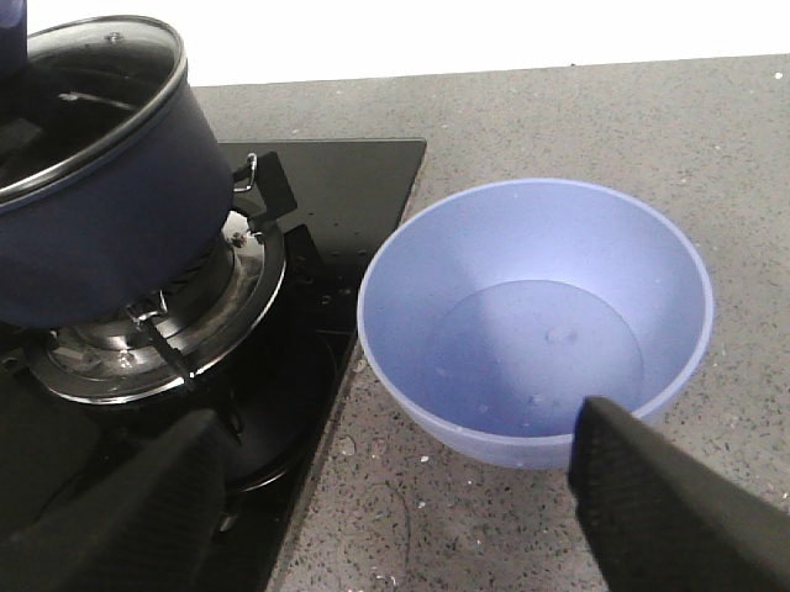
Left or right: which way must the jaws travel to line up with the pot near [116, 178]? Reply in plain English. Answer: With respect to the fingers, the pot near [116, 178] is located on the left.
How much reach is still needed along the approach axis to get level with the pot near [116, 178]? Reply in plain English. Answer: Ignoring sideways offset, the pot near [116, 178] is ahead of the fingertips along the gripper's axis by 0.174 meters.
